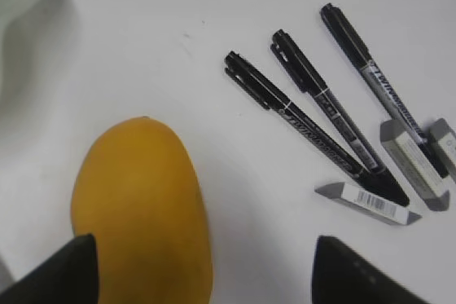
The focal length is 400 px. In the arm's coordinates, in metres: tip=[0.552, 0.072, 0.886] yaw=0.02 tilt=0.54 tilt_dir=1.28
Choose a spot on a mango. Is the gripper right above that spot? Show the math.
Mango: pixel (142, 237)
Spot straight below the gripper: (176, 254)
Error right in the picture ≈ -0.016 m
Error up in the picture ≈ 0.007 m
Picture right, in the arm's axes = (cos(yaw), sin(yaw)) = (cos(0.02), sin(0.02)) = (1.000, 0.020)
Picture up, in the arm's axes = (-sin(yaw), cos(yaw)) = (-0.020, 1.000)
Move = error right × picture right + error up × picture up = -0.016 × (1.000, 0.020) + 0.007 × (-0.020, 1.000) = (-0.016, 0.007) m
Target = tip + move = (0.552, 0.072) + (-0.016, 0.007) = (0.536, 0.079) m
Distance to move = √((-0.016)² + 0.007²) = 0.017 m
Lined up (within 0.02 m)? 0.017 < 0.02, so yes
